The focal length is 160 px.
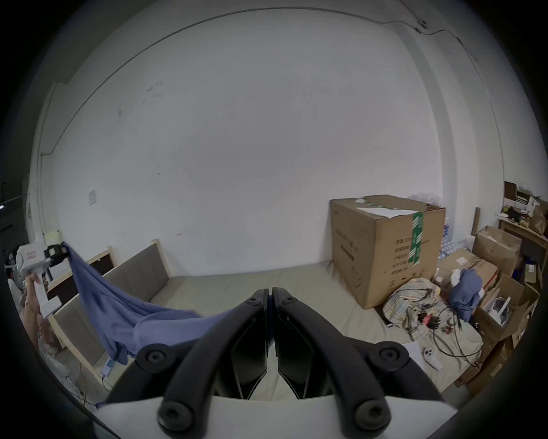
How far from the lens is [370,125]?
0.980 metres

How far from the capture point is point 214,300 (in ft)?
3.062

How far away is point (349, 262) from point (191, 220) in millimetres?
1201

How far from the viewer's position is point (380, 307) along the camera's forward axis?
65.3 cm

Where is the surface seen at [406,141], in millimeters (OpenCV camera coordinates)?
(1122, -663, 973)

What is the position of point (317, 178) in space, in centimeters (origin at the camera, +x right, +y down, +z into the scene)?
(31.5, -30.1, 112.1)

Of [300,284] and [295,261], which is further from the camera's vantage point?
[295,261]

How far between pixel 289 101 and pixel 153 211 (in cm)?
144.3

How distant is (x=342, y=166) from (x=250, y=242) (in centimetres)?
90.7

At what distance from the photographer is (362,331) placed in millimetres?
548

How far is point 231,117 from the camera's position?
102.5 cm

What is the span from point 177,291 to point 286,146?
1.363 meters

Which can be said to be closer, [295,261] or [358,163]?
[358,163]

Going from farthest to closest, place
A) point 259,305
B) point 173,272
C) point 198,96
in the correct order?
point 173,272 → point 198,96 → point 259,305

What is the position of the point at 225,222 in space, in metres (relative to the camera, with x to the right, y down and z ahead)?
(-0.375, 0.018, 1.210)

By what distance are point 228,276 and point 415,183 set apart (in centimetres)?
181.3

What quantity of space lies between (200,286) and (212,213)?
580 mm

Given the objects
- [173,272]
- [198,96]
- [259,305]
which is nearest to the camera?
[259,305]

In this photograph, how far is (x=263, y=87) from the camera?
0.958 m

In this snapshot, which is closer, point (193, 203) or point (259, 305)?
point (259, 305)

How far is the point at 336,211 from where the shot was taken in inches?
41.84

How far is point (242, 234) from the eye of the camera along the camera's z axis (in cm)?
123.0

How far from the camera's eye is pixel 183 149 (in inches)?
42.62
